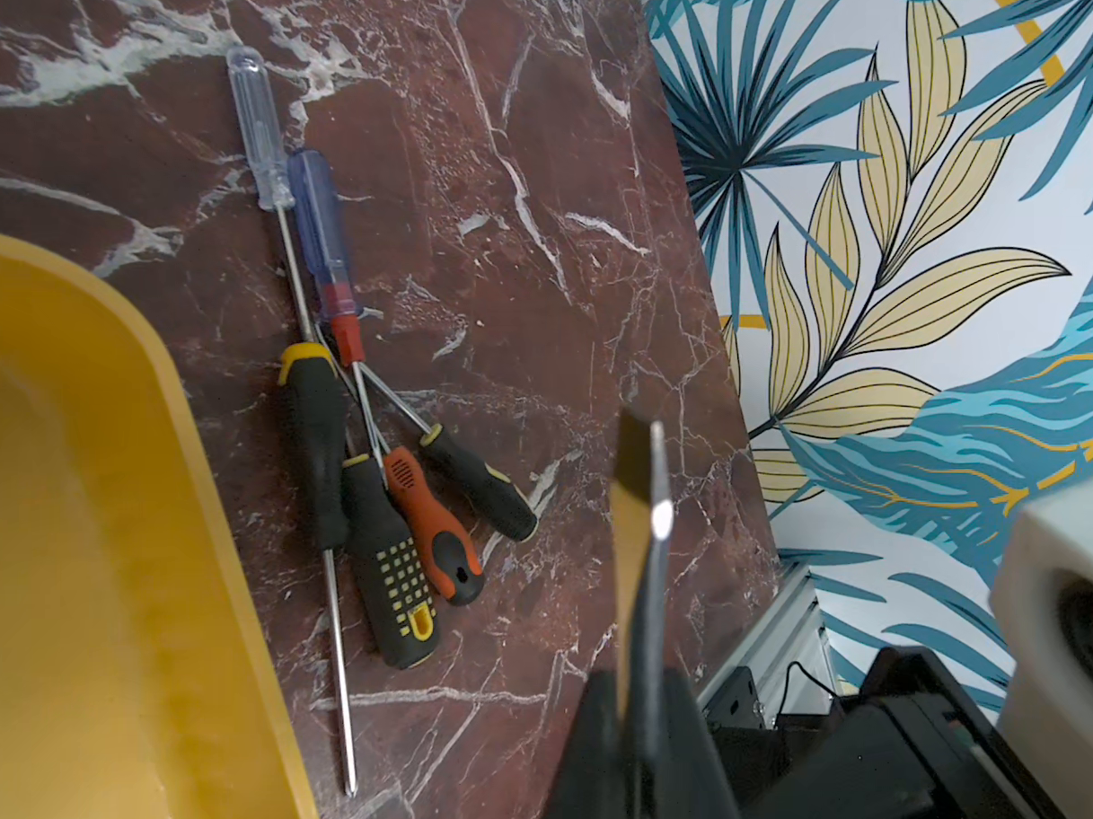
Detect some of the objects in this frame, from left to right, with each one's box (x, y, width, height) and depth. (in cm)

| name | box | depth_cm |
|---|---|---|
| clear handle screwdriver | [226, 46, 131, 750] | 27.0 |
| black screwdriver | [339, 454, 98, 214] | 27.8 |
| orange black screwdriver | [351, 362, 133, 244] | 30.7 |
| black yellow screwdriver | [364, 365, 174, 177] | 34.3 |

